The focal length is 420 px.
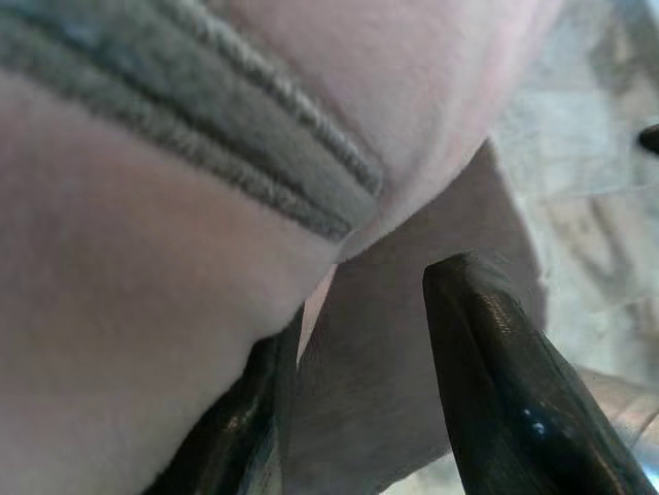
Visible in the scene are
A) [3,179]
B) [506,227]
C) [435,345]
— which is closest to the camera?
[3,179]

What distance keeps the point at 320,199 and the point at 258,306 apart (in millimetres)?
18

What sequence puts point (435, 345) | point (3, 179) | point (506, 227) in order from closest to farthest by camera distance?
point (3, 179) → point (435, 345) → point (506, 227)

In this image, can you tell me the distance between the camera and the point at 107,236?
5.6 cm

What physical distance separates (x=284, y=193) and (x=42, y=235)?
32 millimetres

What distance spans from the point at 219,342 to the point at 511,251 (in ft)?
0.566

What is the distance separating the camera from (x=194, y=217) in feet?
0.203

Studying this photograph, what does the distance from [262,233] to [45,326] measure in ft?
0.099

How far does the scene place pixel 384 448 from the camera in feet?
0.535

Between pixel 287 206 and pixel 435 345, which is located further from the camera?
pixel 435 345

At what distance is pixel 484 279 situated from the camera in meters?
0.075

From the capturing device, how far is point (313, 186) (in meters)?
0.062

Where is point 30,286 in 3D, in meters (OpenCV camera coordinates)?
(-0.038, 0.005, 0.053)

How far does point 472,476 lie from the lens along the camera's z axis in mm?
70

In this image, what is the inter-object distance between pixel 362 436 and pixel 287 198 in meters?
0.130

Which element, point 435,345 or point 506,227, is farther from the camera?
point 506,227

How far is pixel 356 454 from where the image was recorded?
0.531 feet

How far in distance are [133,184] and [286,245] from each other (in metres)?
0.023

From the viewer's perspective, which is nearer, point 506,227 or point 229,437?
point 229,437

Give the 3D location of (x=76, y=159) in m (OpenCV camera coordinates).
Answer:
(-0.034, -0.011, 0.055)

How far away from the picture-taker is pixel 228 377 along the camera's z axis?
0.200ft

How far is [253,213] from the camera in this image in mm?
60

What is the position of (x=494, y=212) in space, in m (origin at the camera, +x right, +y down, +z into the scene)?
(0.074, -0.015, 0.192)
